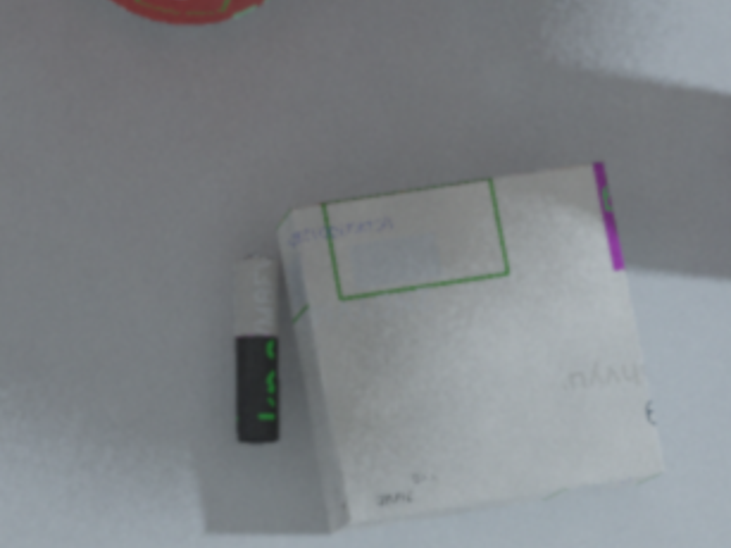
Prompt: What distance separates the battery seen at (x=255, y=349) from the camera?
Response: 74.3 cm

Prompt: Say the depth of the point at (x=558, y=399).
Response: 73.6 cm

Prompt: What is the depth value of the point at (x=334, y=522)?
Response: 74.0 cm

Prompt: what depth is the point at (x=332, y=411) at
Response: 72.6 cm

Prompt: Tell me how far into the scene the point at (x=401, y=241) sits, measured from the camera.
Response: 73.6 cm

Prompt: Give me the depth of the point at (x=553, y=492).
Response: 73.6 cm

